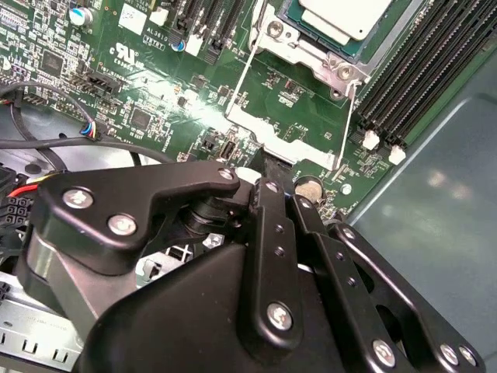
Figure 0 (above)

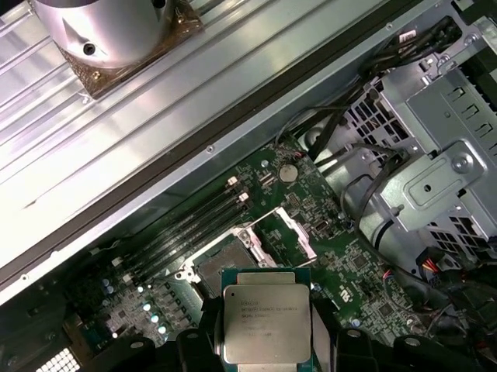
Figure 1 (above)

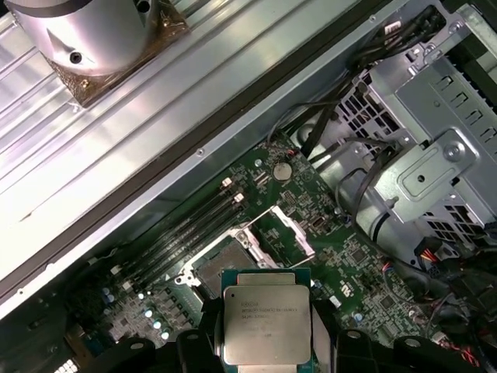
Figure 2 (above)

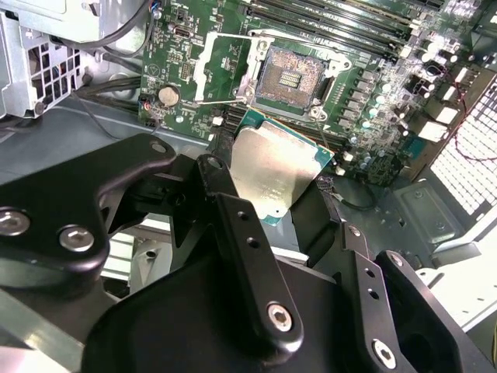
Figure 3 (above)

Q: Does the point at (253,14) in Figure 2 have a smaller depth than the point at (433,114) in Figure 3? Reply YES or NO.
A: NO.
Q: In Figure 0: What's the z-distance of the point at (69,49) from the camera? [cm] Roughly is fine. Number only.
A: 18
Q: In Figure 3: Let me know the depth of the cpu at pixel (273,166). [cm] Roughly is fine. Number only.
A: 14
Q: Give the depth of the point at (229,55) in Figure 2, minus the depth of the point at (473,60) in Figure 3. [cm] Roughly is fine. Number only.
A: 9
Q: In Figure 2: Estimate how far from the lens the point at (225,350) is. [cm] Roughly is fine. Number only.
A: 15
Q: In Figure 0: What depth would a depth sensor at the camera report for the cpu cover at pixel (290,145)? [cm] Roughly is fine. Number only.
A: 20
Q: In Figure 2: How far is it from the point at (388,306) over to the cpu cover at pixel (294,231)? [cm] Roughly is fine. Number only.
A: 13
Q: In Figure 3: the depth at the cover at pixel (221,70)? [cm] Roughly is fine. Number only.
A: 30
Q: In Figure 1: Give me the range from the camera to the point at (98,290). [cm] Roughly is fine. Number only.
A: 33
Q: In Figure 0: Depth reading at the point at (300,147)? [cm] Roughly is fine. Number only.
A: 20
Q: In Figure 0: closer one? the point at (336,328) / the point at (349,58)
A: point at (336,328)
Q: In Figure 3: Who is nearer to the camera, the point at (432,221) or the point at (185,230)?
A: point at (185,230)
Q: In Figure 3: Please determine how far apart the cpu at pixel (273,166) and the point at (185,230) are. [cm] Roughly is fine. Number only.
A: 5
